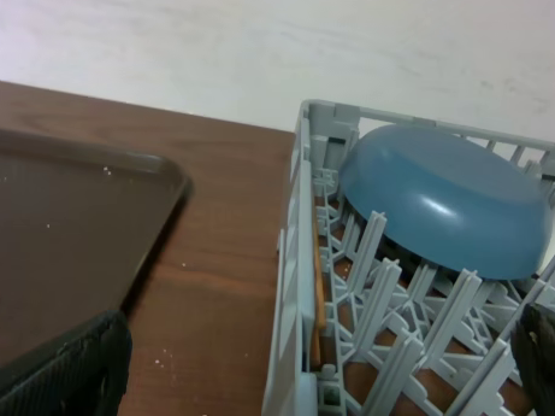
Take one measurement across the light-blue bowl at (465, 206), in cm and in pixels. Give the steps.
Actual size ~ 17.2 cm
Edge pixels: (352, 152), (544, 248)
Apparent size = sqrt((544 - 352)**2 + (248 - 152)**2) = 215 px
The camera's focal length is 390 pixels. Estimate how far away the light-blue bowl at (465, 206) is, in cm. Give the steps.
Depth = focal length * actual size / apparent size = 390 * 17.2 / 215 = 31.2 cm
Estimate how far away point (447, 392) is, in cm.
26.6
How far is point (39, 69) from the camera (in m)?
0.563
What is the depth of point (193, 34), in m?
0.540
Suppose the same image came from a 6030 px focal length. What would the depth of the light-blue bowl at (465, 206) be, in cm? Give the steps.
Depth = focal length * actual size / apparent size = 6030 * 17.2 / 215 = 482.4 cm
